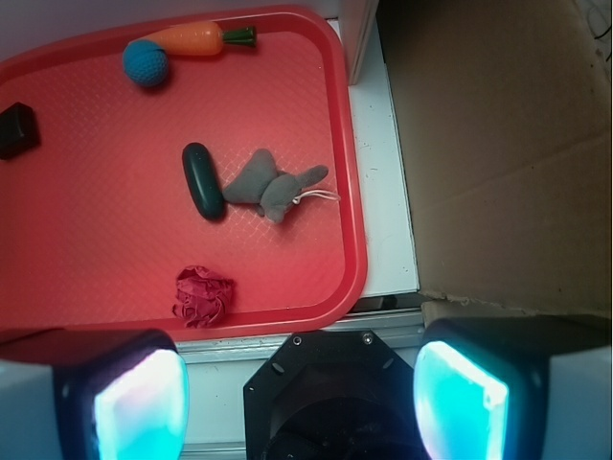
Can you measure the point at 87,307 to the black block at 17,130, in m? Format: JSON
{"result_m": 0.187}
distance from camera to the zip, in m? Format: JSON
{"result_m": null}
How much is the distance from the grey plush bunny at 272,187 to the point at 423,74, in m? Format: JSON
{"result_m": 0.143}
